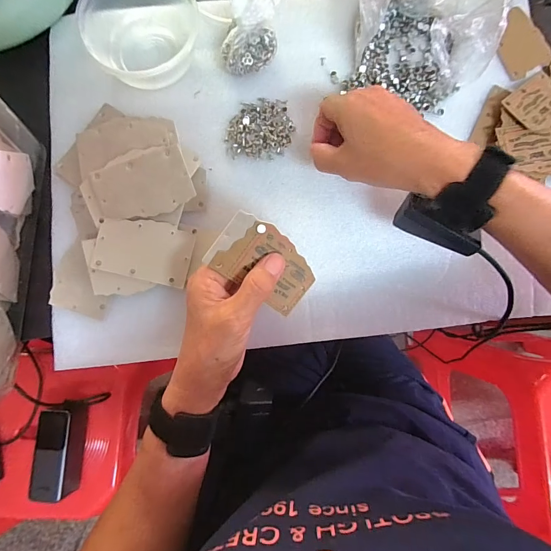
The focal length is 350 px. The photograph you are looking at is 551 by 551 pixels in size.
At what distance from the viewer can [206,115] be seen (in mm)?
359

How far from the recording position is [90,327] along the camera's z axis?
336mm

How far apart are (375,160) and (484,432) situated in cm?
110.2

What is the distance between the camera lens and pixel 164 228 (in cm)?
32.8

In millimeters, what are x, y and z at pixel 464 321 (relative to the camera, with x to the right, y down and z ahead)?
(188, 44, 345)

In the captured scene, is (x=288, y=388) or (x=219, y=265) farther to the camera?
(x=288, y=388)

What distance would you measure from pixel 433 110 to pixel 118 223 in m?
0.336

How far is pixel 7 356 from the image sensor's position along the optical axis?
321mm

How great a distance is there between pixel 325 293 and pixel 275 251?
8.2 centimetres

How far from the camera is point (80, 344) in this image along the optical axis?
0.335 m

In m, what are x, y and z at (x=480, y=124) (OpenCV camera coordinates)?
(0.215, -0.159, 0.358)

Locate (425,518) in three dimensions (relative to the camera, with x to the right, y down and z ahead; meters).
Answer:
(0.090, 0.144, 0.211)

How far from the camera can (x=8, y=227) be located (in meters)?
0.337

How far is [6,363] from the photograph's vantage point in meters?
0.323

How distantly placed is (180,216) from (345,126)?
0.170 meters

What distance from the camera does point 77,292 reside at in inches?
13.09

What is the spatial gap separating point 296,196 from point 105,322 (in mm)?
222

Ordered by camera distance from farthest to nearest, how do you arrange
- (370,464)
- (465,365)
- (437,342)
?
1. (437,342)
2. (465,365)
3. (370,464)

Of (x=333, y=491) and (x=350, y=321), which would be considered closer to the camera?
(x=333, y=491)

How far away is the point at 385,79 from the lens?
1.168ft

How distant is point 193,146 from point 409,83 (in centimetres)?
23.3

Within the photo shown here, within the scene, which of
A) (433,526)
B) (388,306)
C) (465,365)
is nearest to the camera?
(433,526)

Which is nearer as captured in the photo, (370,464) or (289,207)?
(370,464)
